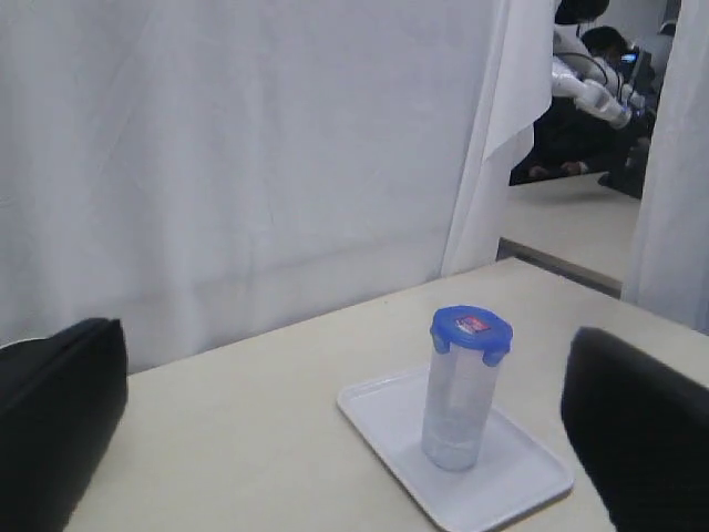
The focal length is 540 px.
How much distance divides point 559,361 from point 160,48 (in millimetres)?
724

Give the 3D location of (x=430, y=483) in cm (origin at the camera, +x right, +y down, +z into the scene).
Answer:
(8.6, 26.8, 60.7)

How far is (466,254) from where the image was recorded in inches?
46.85

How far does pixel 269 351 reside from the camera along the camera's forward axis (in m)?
0.849

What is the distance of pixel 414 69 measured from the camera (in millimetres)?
934

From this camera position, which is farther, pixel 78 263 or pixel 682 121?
pixel 682 121

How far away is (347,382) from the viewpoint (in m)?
0.779

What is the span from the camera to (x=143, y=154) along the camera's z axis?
0.695 meters

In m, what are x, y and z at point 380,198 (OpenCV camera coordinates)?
(0.050, -0.076, 0.981)

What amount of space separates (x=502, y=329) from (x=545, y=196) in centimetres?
135.3

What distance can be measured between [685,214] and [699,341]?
9.96 inches

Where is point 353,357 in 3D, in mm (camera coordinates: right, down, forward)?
(2, 180, 842)

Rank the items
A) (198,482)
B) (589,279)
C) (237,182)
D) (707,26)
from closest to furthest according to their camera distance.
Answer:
(198,482) < (237,182) < (707,26) < (589,279)

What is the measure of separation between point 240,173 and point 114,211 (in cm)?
17.9

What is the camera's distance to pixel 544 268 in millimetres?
1326

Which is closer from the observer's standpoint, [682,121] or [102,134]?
[102,134]

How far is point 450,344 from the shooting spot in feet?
1.917

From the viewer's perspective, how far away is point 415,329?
0.933 metres

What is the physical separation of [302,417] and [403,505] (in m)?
0.180

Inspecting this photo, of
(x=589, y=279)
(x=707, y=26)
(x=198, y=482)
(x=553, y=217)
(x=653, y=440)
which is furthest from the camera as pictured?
(x=553, y=217)

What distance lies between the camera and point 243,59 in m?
0.738

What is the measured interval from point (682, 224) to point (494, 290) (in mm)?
373

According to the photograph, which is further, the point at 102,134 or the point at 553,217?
the point at 553,217
